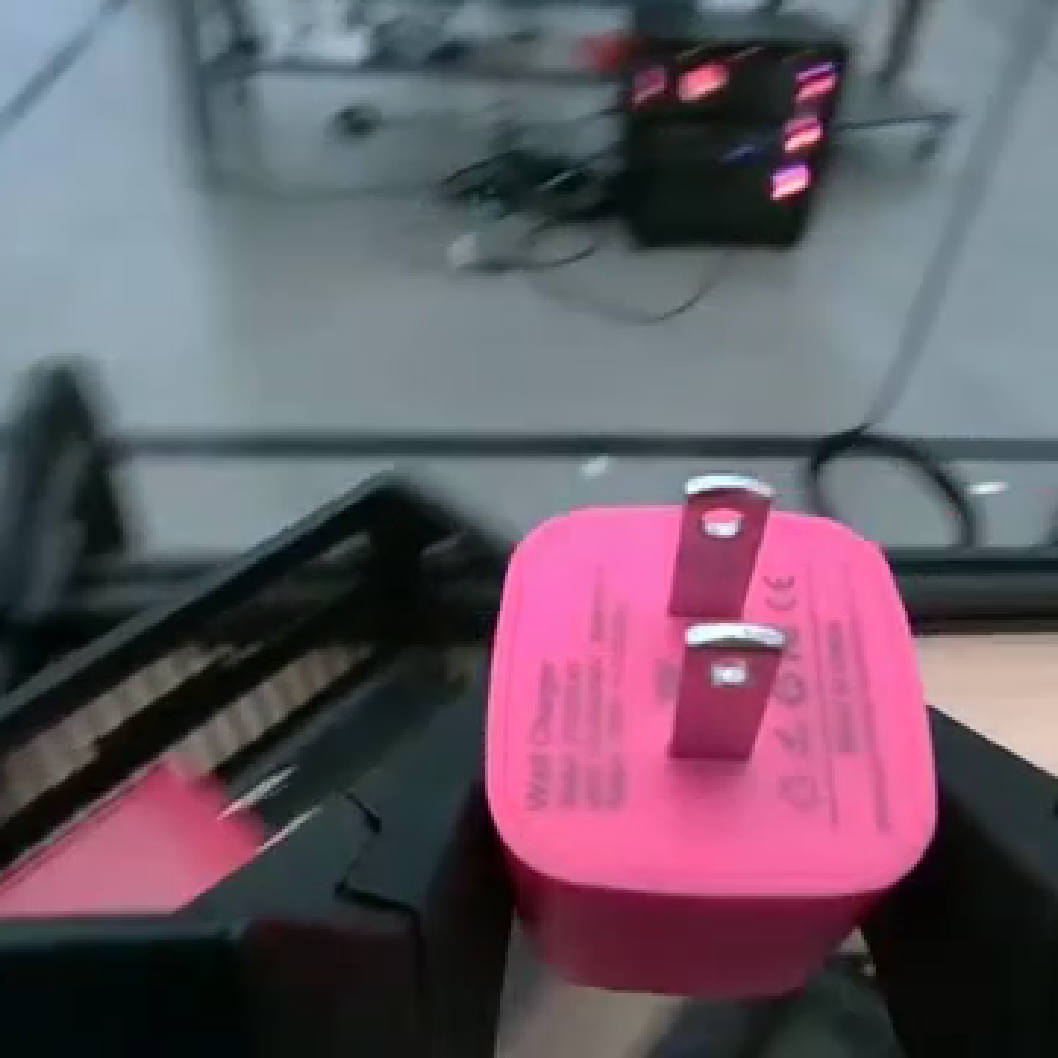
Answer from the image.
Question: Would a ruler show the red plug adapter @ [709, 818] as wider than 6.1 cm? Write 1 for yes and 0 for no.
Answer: 0

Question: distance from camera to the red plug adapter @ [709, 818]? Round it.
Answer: about 7 cm

